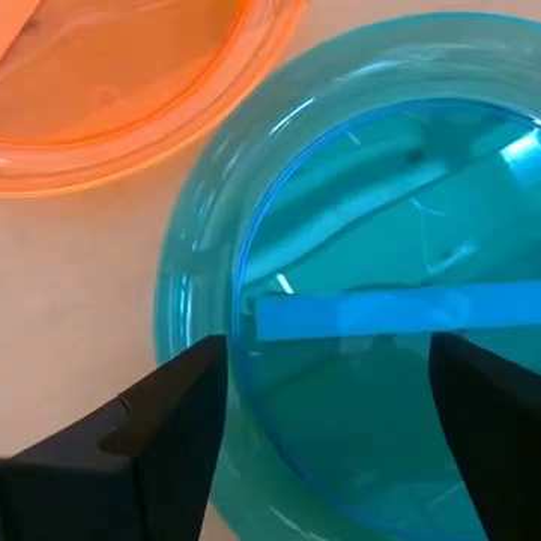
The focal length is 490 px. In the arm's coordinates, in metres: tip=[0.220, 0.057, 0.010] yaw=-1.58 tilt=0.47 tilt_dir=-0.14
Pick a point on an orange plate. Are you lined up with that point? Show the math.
Orange plate: at (45, 90)
Spot straight below the gripper: (313, 357)
Gap right in the picture: about -0.076 m
Gap up in the picture: about 0.074 m
Picture right, in the arm's axes = (cos(yaw), sin(yaw)) = (cos(-1.58), sin(-1.58)) = (-0.009, -1.000)
Picture up, in the arm's axes = (-sin(yaw), cos(yaw)) = (1.000, -0.009)
Move = gap right * picture right + gap up * picture up = -0.076 * (-0.009, -1.000) + 0.074 * (1.000, -0.009) = (0.075, 0.075) m
Target = tip + move = (0.220, 0.057) + (0.075, 0.075) = (0.295, 0.132) m
Distance to move = sqrt(0.075^2 + 0.075^2) = 0.106 m
Lined up (within 0.02 m)? 0.106 >= 0.02, so no
